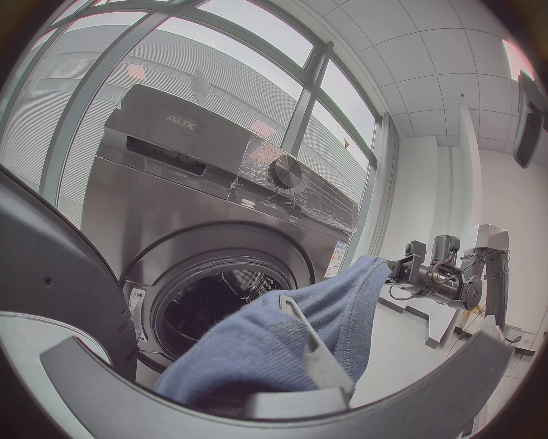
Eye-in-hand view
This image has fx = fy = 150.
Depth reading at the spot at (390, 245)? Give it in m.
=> 1.94 m
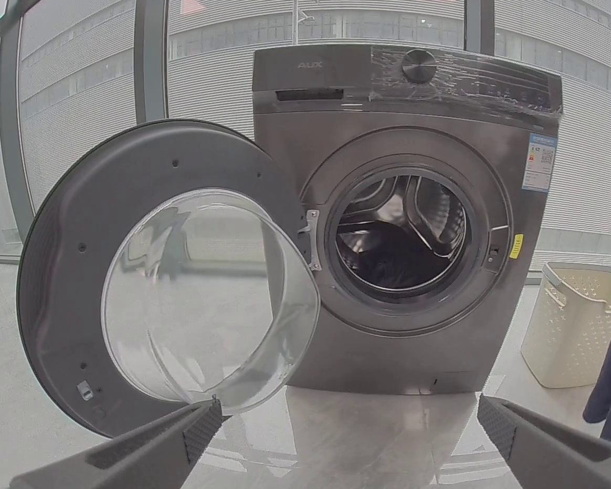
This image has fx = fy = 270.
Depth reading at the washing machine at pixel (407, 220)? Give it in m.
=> 0.77 m
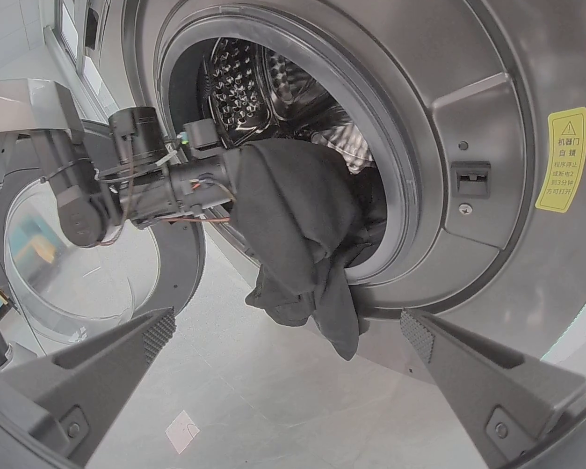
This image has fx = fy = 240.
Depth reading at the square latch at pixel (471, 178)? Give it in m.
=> 0.11 m
